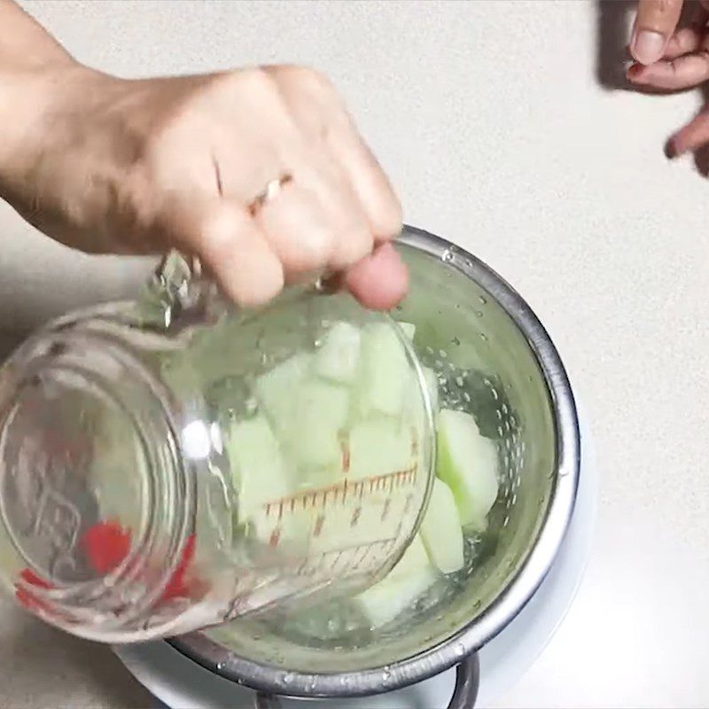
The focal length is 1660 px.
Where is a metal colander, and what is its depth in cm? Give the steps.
Pixel: (518, 522)
Edges: (348, 692), (533, 316)
Size in pixels = √((533 - 348)² + (692 - 316)²) = 419 px
Real size ≈ 19.5 cm
Distance from the camera = focal length · real size / size in pixels = 1660 · 19.5 / 419 = 77.3 cm
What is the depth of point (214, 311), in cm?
63.5
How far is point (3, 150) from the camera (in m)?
0.656
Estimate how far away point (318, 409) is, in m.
0.667
